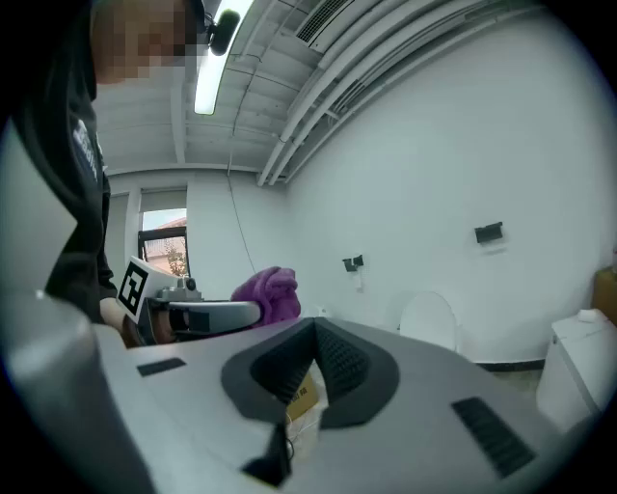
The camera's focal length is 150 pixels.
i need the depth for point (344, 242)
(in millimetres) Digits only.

1544

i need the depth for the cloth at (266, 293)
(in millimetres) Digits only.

147

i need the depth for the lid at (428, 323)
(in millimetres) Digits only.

679

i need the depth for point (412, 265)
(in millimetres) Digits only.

1008

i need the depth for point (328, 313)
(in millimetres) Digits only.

1587

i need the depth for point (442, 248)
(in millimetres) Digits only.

821

